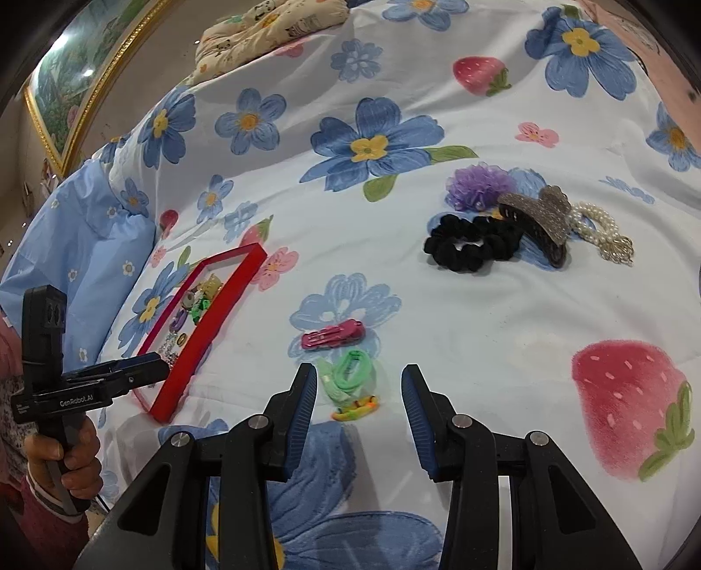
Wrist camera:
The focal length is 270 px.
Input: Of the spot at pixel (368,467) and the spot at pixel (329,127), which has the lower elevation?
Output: The spot at pixel (368,467).
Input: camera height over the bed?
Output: 6.9 in.
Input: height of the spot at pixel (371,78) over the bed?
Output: 5.7 in.
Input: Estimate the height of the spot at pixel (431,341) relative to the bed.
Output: 0.0 in.
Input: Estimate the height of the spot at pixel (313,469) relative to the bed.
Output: 1.1 in.
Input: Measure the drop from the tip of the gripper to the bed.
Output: 2.4 in.
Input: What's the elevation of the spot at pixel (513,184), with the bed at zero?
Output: 0.7 in.
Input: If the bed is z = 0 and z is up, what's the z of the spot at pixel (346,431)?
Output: 1.0 in.
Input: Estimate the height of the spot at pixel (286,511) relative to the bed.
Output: 0.9 in.
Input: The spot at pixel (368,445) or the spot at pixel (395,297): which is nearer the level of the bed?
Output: The spot at pixel (395,297).
